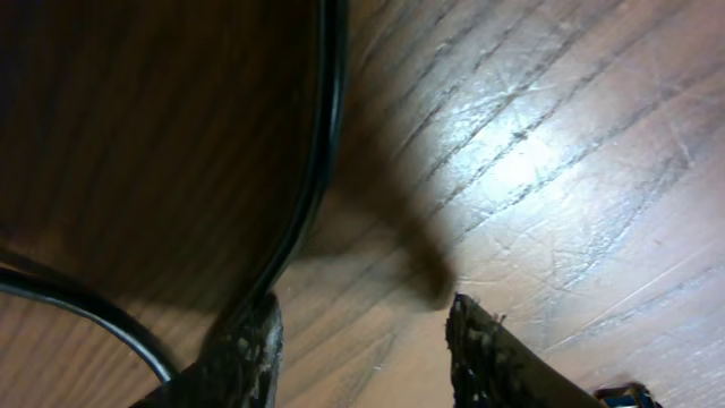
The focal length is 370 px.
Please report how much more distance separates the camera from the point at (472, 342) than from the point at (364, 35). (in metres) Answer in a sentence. Taking the point at (364, 35) as the reference, the point at (472, 342) is farther away by 0.024 m.
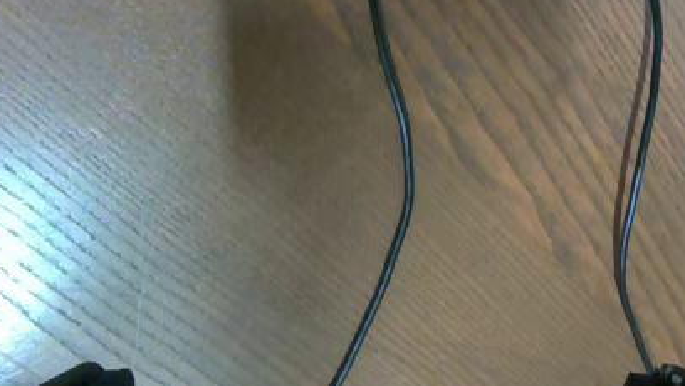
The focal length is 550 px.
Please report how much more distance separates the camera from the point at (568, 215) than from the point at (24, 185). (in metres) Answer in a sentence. Taking the point at (24, 185) as the reference, the point at (568, 215) is farther away by 0.077 m.
